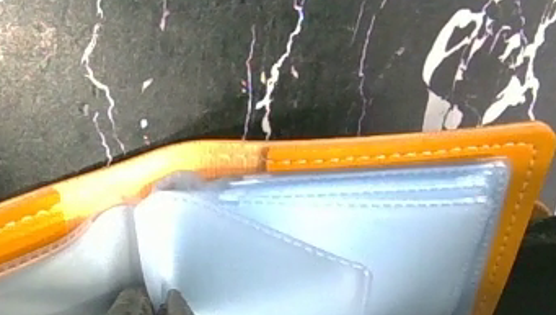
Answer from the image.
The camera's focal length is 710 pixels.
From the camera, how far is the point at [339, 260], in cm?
It's roughly 14.7 centimetres from the lens.
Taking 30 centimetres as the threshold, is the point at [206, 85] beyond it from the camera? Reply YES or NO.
NO
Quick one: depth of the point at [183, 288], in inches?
The depth is 5.4 inches.
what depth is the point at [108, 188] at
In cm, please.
It's 12.5 centimetres away.
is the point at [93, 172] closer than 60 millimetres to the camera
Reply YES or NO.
NO
